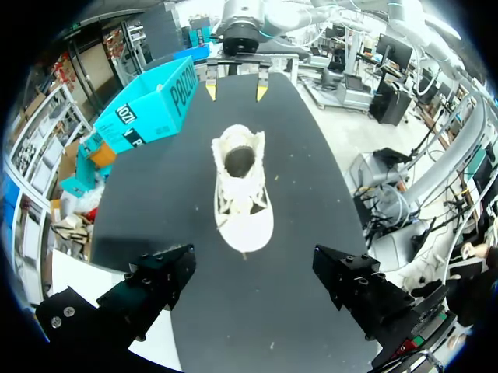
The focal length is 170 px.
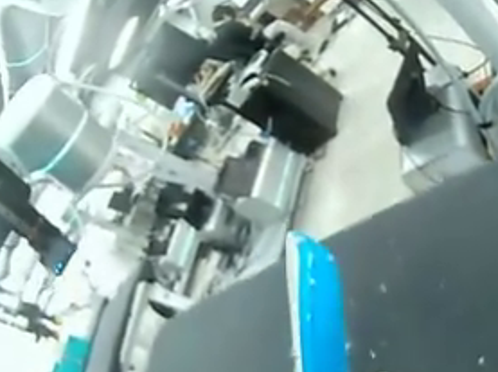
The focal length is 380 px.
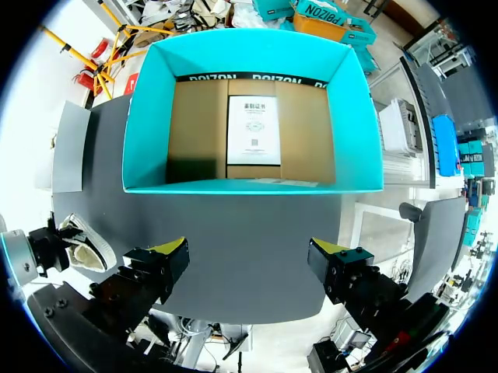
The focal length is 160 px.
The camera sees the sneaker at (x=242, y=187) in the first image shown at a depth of 0.23 meters.
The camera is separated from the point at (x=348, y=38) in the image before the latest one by 3.03 meters.
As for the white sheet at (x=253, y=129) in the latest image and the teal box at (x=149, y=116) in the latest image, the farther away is the white sheet.
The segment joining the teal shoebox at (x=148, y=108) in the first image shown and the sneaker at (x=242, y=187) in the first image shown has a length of 0.35 meters.
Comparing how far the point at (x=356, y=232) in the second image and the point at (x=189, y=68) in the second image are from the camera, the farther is the point at (x=189, y=68) in the second image.
